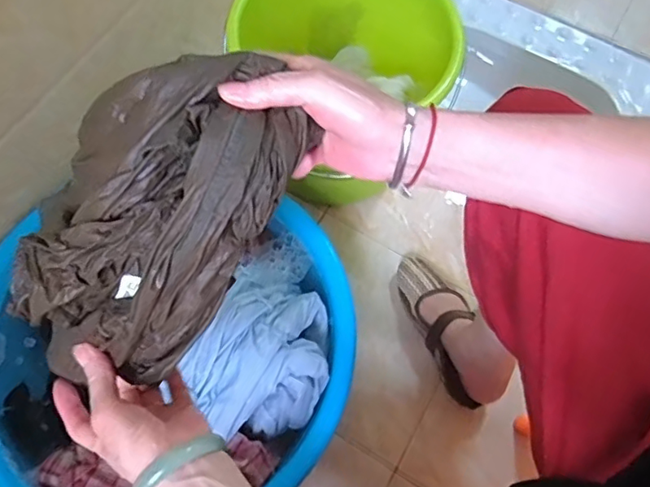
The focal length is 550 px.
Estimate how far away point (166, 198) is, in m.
0.34
